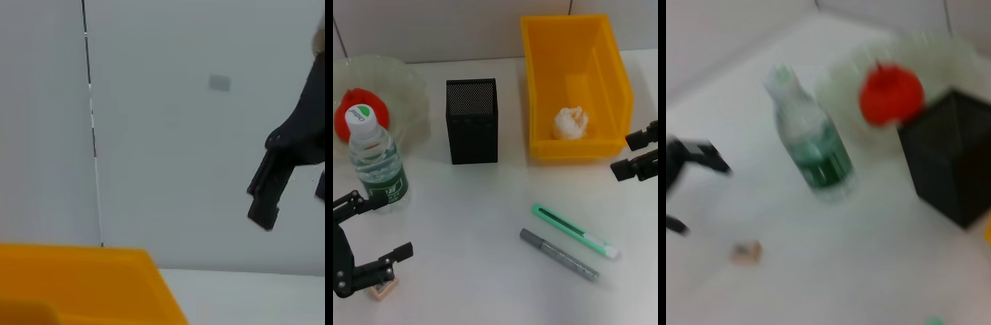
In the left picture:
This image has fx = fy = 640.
Input: The spot at (266, 52) — depth (inches)? Round it.
Output: 33
Input: Do you think the spot at (149, 128) or the yellow bin near (38, 307) is closer to the camera?
Output: yellow bin near (38, 307)
Input: How far does the camera sit from the spot at (163, 164) (inches)? Round it.
Output: 35
Input: Say the depth of the spot at (231, 151). (in inches) Round it.
Output: 34
Input: Please compute the straight-line distance between the spot at (149, 128) and the yellow bin near (38, 307). (in inches) Round it.
Output: 20
Input: What depth would a depth sensor at the camera report for the spot at (137, 58) (inches)? Round it.
Output: 35
Input: Quick check: how far is the spot at (145, 74) from the spot at (270, 269) (inches)? Round it.
Output: 12
